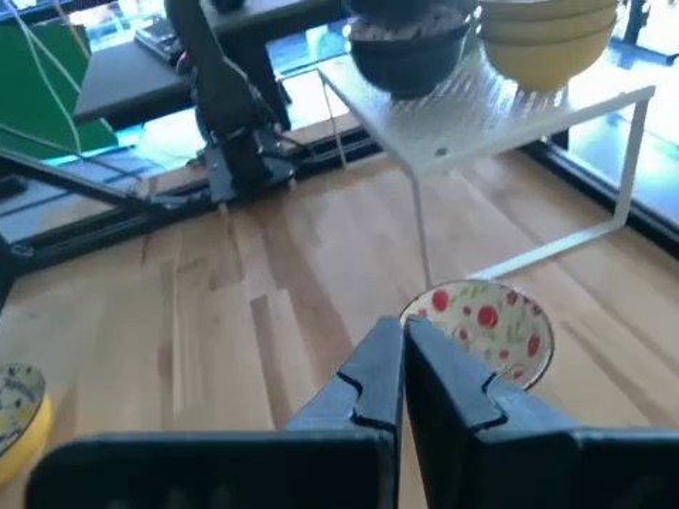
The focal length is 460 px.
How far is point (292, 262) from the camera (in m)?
0.553
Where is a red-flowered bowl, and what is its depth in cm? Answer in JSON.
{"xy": [487, 316], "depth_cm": 40.1}
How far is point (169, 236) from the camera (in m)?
0.650
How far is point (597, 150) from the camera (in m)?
2.034
